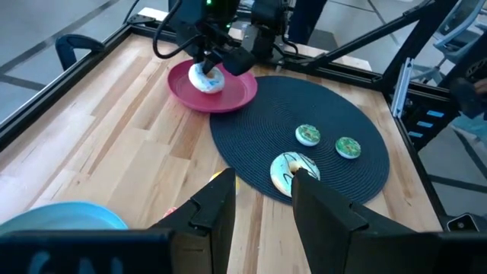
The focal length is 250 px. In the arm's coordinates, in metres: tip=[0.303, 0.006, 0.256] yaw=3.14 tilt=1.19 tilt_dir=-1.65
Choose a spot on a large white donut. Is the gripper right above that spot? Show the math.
Large white donut: at (208, 83)
Going straight down, the gripper lands: below the picture
Error right in the picture ~ -0.056 m
Error up in the picture ~ 0.391 m
Picture right, in the arm's axes = (cos(yaw), sin(yaw)) = (cos(3.14), sin(3.14)) = (-1.000, 0.002)
Picture up, in the arm's axes = (-sin(yaw), cos(yaw)) = (-0.002, -1.000)
Move = error right * picture right + error up * picture up = -0.056 * (-1.000, 0.002) + 0.391 * (-0.002, -1.000) = (0.055, -0.391) m
Target = tip + move = (0.303, 0.006) + (0.055, -0.391) = (0.358, -0.385) m
Length of the move = sqrt(0.055**2 + (-0.391)**2) = 0.395 m
Lined up (within 0.02 m)? 0.395 >= 0.02, so no
